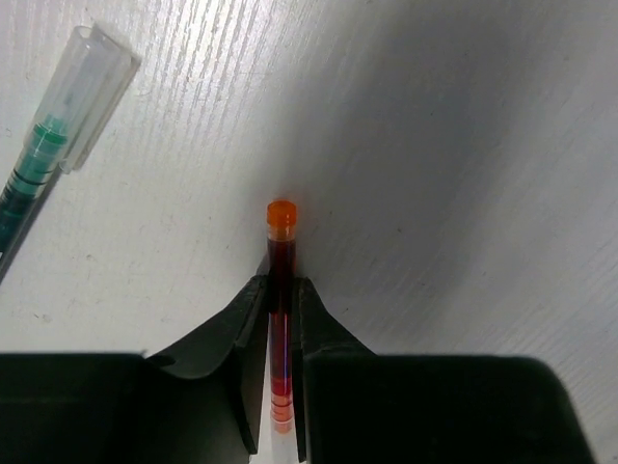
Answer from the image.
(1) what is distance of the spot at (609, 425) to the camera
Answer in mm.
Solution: 184 millimetres
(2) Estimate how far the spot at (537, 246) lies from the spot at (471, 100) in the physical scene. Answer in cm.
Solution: 5.7 centimetres
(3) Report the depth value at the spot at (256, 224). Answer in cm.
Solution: 13.3 centimetres
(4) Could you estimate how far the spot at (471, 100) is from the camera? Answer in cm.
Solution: 11.2 centimetres
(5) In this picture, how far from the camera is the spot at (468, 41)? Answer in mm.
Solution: 104 millimetres
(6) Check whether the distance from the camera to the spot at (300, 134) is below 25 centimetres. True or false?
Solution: true
